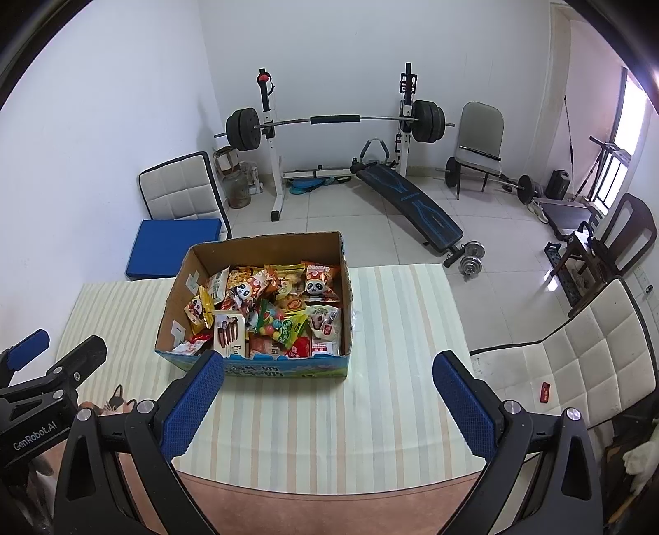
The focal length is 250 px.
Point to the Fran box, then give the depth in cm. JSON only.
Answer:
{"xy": [230, 333], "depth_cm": 44.7}

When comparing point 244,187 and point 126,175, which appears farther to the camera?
point 244,187

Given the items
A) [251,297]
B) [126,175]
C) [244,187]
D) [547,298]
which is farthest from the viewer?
[244,187]

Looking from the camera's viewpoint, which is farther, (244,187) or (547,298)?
(244,187)

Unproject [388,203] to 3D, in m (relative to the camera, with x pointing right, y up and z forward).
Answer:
(0.426, 0.549, 1.818)

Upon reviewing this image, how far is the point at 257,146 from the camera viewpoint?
5.145 feet

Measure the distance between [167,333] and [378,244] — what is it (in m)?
1.365

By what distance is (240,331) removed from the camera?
45.1 centimetres

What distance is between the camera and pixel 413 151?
1.852 meters

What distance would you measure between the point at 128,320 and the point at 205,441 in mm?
423

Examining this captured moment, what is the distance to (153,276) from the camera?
845 mm

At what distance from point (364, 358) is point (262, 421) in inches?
8.91

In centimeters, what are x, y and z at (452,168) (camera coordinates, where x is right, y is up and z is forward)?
(98.1, 87.7, 175.7)

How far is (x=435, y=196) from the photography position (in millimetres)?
1840

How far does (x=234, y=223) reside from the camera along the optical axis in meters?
1.816

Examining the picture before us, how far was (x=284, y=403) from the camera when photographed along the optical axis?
16.33 inches

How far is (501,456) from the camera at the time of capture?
0.156ft

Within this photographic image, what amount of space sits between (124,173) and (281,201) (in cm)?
122.5
